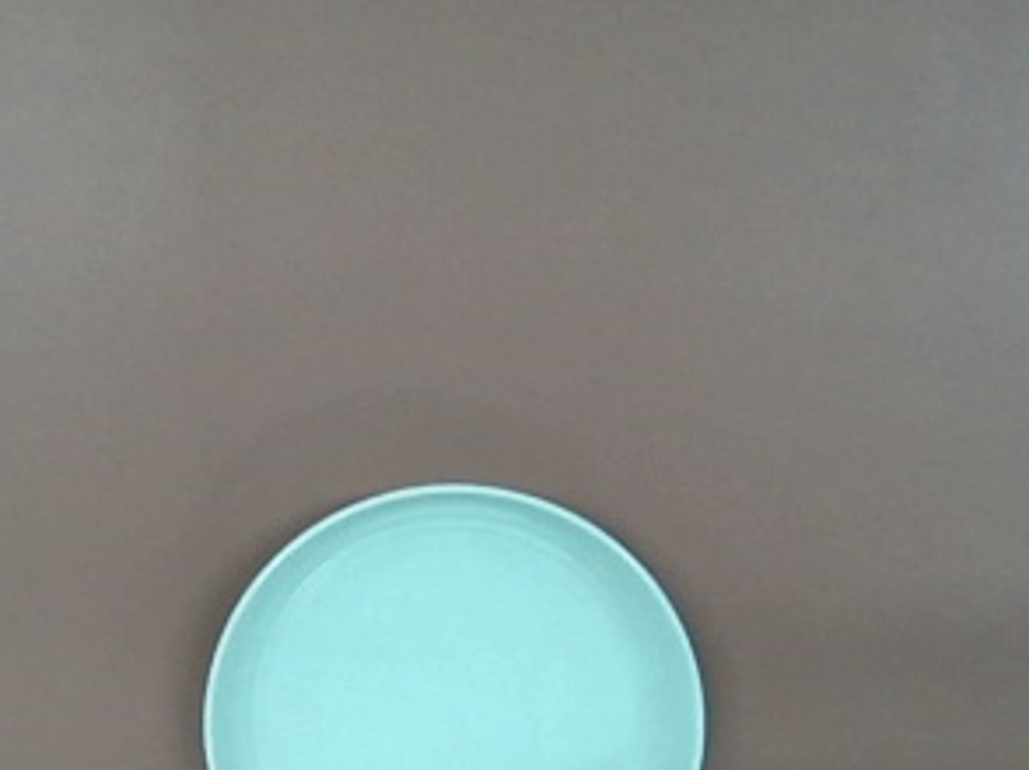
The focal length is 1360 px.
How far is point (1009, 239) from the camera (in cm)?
52.4
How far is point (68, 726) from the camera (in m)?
0.57
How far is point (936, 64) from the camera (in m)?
0.52
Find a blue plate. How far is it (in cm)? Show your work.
Pixel: (460, 687)
Endpoints: (204, 726), (701, 726)
Span in the image = 701 - 204 = 497 px
Physical span ≈ 19.9 cm
Distance = focal length · physical span / span in the image = 1360 · 19.9 / 497 = 54.5 cm
